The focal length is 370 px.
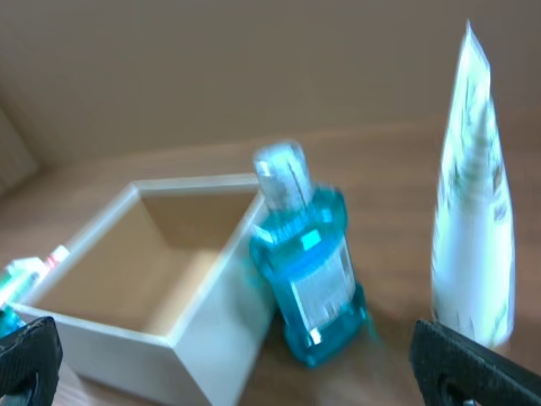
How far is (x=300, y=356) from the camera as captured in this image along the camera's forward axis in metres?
0.295

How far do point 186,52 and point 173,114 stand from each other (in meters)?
0.138

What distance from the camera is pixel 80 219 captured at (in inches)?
25.22

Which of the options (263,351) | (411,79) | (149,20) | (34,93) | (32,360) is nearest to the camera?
(32,360)

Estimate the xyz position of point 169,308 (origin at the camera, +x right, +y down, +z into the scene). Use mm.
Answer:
(-111, 116, 397)

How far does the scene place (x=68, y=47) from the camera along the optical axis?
72.3 cm

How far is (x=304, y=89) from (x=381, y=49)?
13.4cm

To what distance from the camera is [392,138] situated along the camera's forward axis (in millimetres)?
565

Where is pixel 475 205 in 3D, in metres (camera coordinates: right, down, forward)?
(0.104, 0.001, 0.193)

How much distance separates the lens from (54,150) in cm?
93.7

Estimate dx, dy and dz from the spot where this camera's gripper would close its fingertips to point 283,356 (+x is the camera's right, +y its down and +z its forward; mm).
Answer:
(17, 96, 217)

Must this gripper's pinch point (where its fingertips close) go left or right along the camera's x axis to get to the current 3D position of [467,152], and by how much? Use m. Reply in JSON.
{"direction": "right", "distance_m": 0.101}

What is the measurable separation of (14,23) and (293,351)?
86.8cm

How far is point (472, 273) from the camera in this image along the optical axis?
8.51 inches

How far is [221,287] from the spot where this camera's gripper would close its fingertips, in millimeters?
177

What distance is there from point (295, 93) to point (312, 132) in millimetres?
76

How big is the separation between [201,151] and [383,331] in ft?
1.764

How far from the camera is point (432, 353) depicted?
0.090 metres

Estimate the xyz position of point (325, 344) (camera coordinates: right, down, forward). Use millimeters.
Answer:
(42, 110, 289)

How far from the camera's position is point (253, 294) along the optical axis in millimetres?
312

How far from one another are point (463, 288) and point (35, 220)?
0.747 meters

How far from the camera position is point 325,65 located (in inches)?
23.18

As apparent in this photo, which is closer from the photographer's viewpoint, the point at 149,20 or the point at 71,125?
the point at 149,20

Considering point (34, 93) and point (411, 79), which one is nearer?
point (411, 79)

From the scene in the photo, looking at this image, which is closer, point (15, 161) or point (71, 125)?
point (71, 125)

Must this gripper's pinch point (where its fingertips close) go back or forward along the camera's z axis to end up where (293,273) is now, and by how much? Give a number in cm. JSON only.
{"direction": "forward", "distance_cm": 15.2}

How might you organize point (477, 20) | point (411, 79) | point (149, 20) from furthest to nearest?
point (149, 20) → point (411, 79) → point (477, 20)
